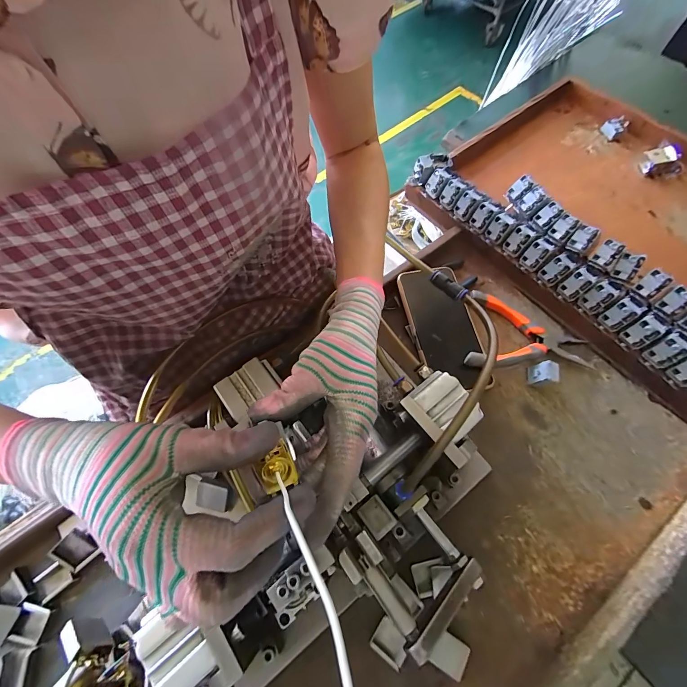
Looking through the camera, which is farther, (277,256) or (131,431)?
(277,256)

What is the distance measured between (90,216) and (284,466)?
18.1 cm

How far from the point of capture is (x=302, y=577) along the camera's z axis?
0.238 metres

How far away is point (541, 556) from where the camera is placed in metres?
0.313

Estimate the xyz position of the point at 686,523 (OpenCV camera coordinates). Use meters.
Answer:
(0.321, 0.168, 0.305)

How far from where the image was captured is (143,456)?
0.570ft

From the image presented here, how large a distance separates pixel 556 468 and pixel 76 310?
1.488 feet

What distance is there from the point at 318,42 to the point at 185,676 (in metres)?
0.416

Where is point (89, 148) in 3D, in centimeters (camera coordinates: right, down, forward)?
(-12.4, -9.5, 15.9)

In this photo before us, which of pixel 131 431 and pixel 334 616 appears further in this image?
pixel 131 431

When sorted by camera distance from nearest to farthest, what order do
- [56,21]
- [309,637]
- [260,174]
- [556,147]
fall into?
[56,21], [260,174], [309,637], [556,147]

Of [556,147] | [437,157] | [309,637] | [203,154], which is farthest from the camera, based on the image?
[556,147]

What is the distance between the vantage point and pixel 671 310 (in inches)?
14.33

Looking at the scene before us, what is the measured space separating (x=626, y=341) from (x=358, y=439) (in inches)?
13.69

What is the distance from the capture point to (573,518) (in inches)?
12.75

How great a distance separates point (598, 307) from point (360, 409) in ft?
1.081

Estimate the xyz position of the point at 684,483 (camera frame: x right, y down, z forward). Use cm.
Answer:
(34.7, 14.2, 33.2)

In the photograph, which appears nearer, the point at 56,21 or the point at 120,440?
the point at 56,21

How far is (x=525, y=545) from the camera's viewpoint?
0.317 metres

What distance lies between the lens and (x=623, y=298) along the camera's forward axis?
0.362m

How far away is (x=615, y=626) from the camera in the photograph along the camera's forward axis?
0.269 metres

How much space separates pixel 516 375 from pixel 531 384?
1.8 cm

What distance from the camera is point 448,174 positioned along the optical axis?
45.4 centimetres
